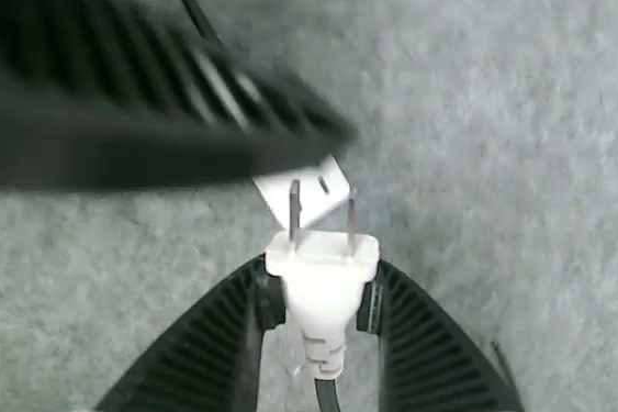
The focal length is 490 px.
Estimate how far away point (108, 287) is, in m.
0.189
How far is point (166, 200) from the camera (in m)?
0.189
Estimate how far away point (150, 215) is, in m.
0.189
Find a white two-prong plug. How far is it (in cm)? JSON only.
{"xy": [324, 268], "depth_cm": 11.5}
